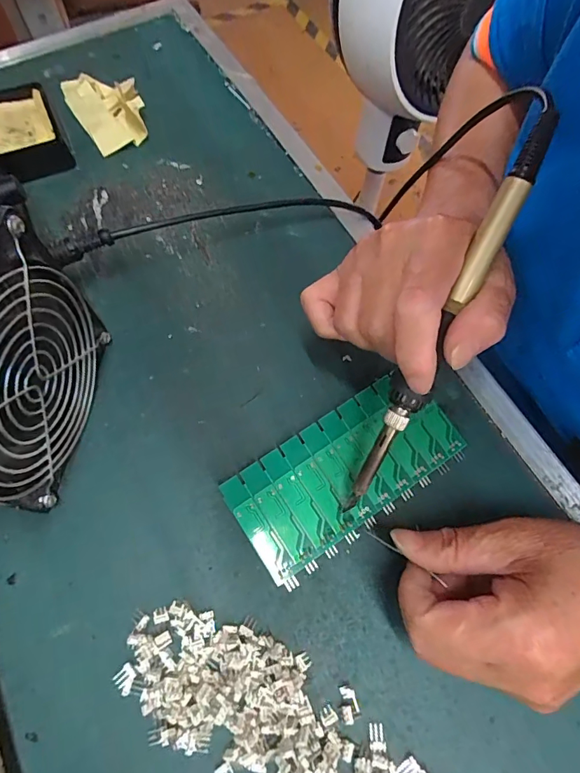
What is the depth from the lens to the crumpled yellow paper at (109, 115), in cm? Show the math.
Opposite edges: (82, 73), (114, 153)
Physical span parallel to the image plane ≈ 7.1 cm
Span in pixels = √((114 - 82)² + (153 - 73)²) = 86 px
Focal length ≈ 440 px
Distance from the camera = focal length × physical span / span in pixels = 440 × 7.1 / 86 = 36.3 cm
